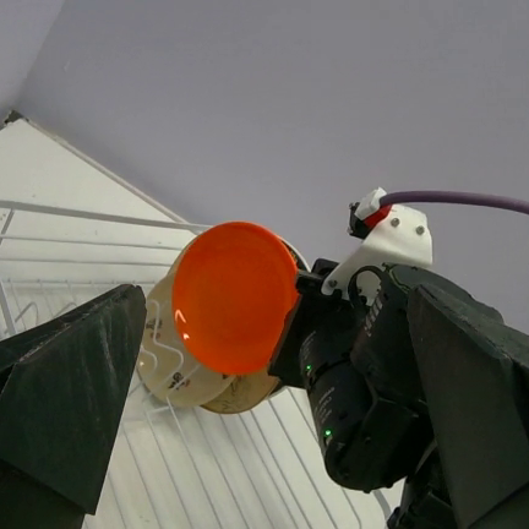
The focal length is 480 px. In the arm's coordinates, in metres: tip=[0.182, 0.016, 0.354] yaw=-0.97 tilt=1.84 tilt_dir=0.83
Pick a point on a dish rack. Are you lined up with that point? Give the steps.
Dish rack: at (197, 468)
Going straight down, the gripper lands: below the picture
Offset right in the picture ≈ 0.154 m
Offset up in the picture ≈ 0.186 m
Picture right, in the arm's axes = (cos(yaw), sin(yaw)) = (cos(-0.97), sin(-0.97)) = (0.565, -0.825)
Picture up, in the arm's axes = (-sin(yaw), cos(yaw)) = (0.825, 0.565)
Move = offset right × picture right + offset up × picture up = 0.154 × (0.565, -0.825) + 0.186 × (0.825, 0.565) = (0.240, -0.022) m
Goal = tip + move = (0.182, 0.016) + (0.240, -0.022) = (0.422, -0.006) m
Distance to move = √(0.240² + (-0.022)²) = 0.241 m
Lined up (within 0.02 m)? 0.241 ≥ 0.02, so no
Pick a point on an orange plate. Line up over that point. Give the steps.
Orange plate: at (233, 290)
Going straight down, the gripper lands: below the picture
Offset right in the picture ≈ 0.078 m
Offset up in the picture ≈ 0.262 m
Picture right, in the arm's axes = (cos(yaw), sin(yaw)) = (cos(-0.97), sin(-0.97)) = (0.565, -0.825)
Picture up, in the arm's axes = (-sin(yaw), cos(yaw)) = (0.825, 0.565)
Move = offset right × picture right + offset up × picture up = 0.078 × (0.565, -0.825) + 0.262 × (0.825, 0.565) = (0.260, 0.084) m
Goal = tip + move = (0.182, 0.016) + (0.260, 0.084) = (0.442, 0.100) m
Distance to move = √(0.260² + 0.084²) = 0.273 m
Lined up to begin with (within 0.02 m)? 0.273 ≥ 0.02, so no
